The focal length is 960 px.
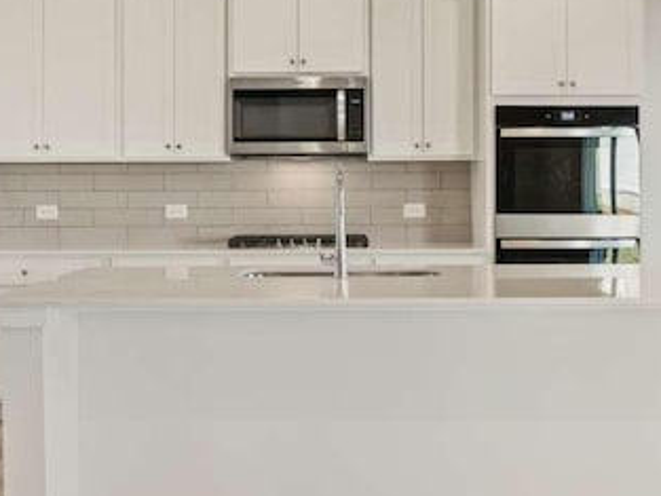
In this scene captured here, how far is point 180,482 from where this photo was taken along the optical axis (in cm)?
303

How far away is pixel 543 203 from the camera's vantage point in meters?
4.85

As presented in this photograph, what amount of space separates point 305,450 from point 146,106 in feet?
8.54

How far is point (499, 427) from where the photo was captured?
9.98 ft

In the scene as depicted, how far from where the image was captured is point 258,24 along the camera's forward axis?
4.96 m

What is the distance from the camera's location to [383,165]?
5.39 metres

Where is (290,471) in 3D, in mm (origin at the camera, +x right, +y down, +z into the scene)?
(-128, 702, 3038)

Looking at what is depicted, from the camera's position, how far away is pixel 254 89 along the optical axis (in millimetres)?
5003

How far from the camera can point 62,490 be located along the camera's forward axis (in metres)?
2.86

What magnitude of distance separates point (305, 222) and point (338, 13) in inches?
46.3

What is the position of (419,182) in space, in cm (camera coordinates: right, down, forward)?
(50, -37, 541)

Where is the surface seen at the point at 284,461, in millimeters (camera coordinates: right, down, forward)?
(-148, 668, 3034)

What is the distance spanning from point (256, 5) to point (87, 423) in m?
2.69

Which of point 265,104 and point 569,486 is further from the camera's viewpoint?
point 265,104

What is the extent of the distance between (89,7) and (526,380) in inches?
127

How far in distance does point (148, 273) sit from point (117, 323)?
293mm

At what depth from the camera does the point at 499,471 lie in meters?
3.05

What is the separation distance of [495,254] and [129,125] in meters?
2.03

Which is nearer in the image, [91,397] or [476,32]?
[91,397]

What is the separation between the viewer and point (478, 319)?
9.92ft

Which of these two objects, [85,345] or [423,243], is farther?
[423,243]
